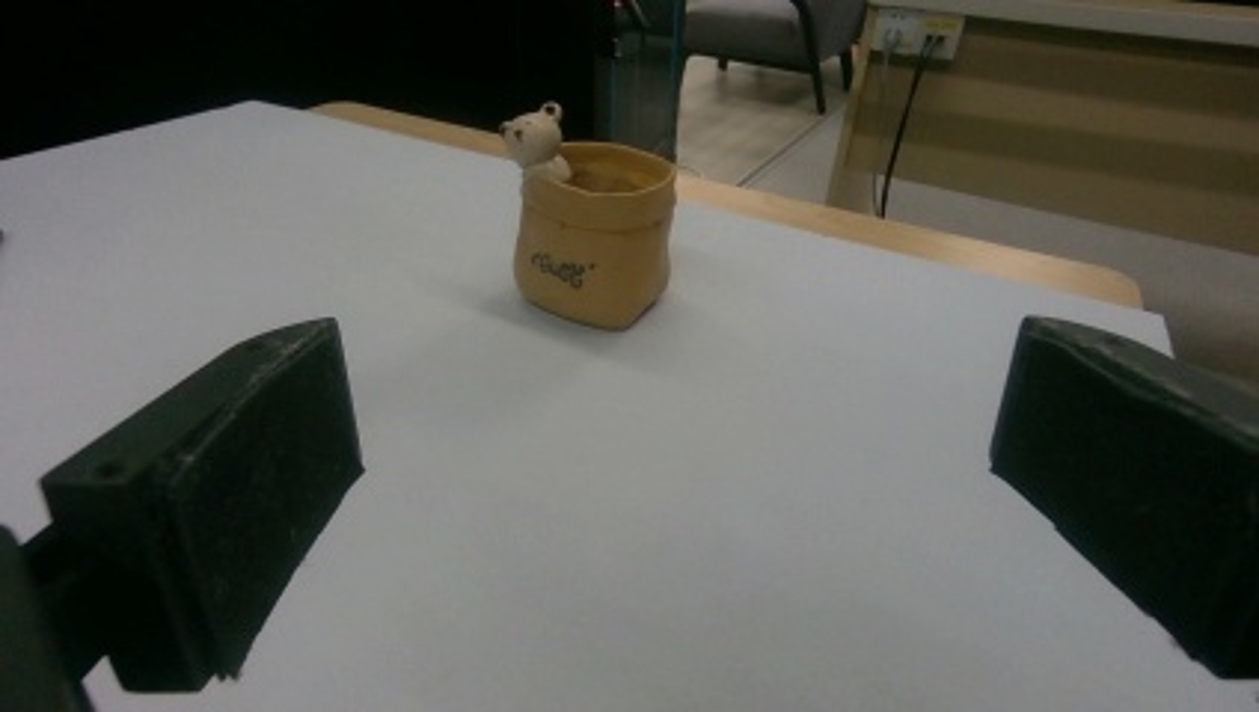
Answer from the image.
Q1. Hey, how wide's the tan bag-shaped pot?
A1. About 7.5cm across.

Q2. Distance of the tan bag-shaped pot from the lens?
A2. It's roughly 30.8cm from the lens.

